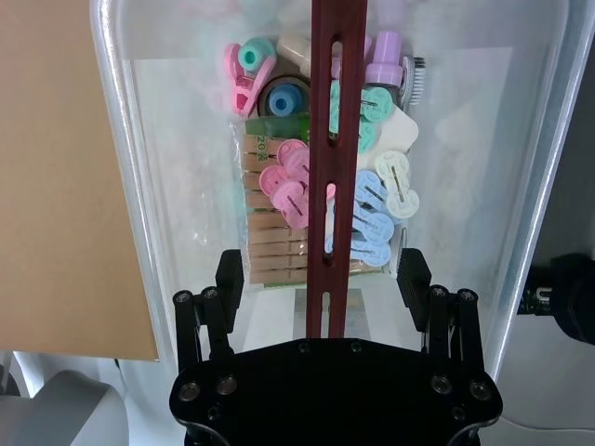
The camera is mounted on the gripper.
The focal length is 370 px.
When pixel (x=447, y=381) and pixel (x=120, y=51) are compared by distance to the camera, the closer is pixel (x=447, y=381).
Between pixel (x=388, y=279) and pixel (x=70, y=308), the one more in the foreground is pixel (x=388, y=279).
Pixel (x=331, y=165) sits 15 centimeters from the camera.
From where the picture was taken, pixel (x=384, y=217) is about 26 centimeters away.
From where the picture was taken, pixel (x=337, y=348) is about 12 centimeters away.
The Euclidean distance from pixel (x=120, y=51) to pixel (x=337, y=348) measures 15 centimeters.
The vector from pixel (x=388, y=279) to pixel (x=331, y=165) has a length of 20 centimeters.
